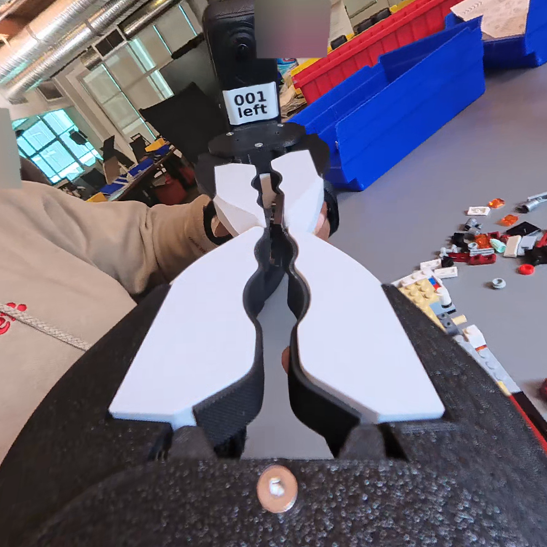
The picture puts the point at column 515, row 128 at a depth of 0.38 m.
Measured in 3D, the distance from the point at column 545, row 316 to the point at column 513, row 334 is 0.02 m.
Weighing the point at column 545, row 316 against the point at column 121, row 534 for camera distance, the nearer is the point at column 121, row 534.
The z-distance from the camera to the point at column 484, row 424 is 0.06 m.
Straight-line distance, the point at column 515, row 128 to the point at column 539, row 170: 0.11 m.
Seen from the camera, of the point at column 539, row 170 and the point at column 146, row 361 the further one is the point at column 539, row 170.
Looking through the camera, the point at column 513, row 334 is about 0.21 m away.
